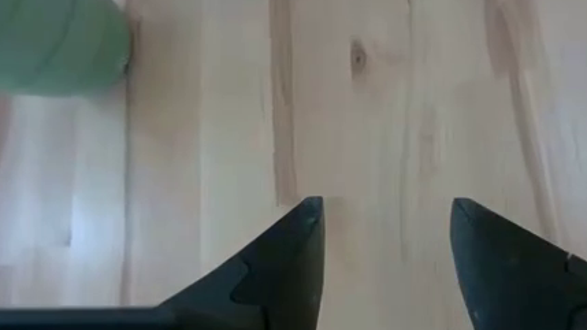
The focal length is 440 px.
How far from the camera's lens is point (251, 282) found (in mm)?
67

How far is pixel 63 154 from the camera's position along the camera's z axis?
0.943 ft

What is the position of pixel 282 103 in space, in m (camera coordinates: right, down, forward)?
(-0.005, -0.032, 0.228)

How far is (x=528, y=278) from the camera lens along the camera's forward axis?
6.6 cm

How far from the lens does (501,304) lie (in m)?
0.076

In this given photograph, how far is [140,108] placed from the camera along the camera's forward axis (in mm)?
268

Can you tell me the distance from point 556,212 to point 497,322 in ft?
0.367

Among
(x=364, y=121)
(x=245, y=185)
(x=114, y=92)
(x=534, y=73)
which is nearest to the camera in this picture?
(x=534, y=73)

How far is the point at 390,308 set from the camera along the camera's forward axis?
7.49 inches

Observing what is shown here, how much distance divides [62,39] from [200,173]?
3.63 inches

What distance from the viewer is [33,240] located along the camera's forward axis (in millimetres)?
287

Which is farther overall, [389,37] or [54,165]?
[54,165]

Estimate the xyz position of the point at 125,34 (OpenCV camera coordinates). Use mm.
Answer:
(-98, -77, 270)

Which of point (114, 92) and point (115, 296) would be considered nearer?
point (115, 296)

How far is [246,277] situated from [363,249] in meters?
0.138

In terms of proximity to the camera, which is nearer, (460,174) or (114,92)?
(460,174)

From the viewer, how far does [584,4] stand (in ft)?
0.563

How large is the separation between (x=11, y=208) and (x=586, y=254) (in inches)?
12.54

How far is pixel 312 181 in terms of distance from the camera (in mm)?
214

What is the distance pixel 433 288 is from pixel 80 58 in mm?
208

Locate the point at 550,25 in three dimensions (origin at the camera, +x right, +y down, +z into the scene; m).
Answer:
(0.112, -0.061, 0.177)

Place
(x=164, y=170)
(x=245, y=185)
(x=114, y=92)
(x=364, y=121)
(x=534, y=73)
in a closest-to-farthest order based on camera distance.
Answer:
(x=534, y=73) < (x=364, y=121) < (x=245, y=185) < (x=164, y=170) < (x=114, y=92)

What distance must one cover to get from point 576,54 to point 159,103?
21.5cm
